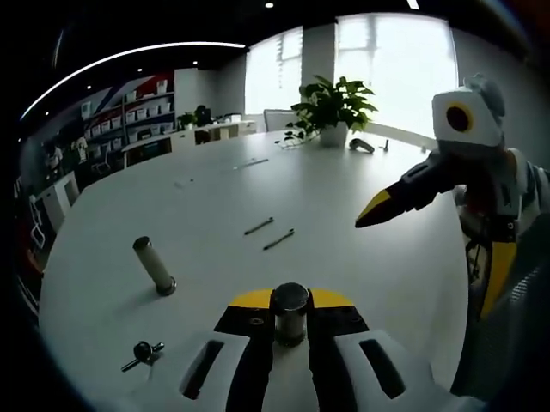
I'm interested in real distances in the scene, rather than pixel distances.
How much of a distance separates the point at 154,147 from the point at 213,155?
4209 millimetres

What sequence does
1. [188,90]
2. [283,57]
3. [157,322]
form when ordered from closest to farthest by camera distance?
[157,322], [283,57], [188,90]

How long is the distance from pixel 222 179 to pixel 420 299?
17.60 inches

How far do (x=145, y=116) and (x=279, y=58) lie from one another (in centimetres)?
356.0

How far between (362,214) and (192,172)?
48.7 cm

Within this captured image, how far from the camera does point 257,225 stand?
0.264m

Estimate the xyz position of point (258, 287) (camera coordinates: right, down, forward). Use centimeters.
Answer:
(-3.0, 7.7, 17.1)

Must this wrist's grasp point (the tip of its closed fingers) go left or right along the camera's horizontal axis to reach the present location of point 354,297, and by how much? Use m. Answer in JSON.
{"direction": "right", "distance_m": 0.062}

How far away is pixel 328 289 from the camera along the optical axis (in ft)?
0.554

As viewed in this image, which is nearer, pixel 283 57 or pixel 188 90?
pixel 283 57

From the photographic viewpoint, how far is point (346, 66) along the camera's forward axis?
1.958 m

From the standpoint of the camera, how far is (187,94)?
148.32 inches

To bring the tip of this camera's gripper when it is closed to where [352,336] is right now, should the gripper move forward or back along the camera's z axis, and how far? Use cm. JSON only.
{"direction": "back", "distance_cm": 6.0}

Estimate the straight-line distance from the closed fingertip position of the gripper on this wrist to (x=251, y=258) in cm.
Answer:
10.1

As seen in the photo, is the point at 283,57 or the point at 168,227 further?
the point at 283,57

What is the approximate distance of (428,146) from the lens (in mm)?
1669

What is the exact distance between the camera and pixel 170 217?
0.272 metres

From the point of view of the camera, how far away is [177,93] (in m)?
3.525

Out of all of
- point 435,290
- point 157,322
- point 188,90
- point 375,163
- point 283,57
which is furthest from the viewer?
point 188,90

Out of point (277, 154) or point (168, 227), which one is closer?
point (168, 227)

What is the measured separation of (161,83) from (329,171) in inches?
206.60

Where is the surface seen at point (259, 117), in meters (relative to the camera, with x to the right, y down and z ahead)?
(-0.620, -2.044, 3.608)

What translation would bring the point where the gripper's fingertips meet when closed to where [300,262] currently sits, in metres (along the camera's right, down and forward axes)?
(0.010, 0.001, 0.087)

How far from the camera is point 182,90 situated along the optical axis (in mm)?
3596

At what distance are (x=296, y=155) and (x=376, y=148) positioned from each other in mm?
583

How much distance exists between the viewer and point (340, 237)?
242 millimetres

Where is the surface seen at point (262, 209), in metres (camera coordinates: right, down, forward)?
(-0.043, -0.002, 0.303)
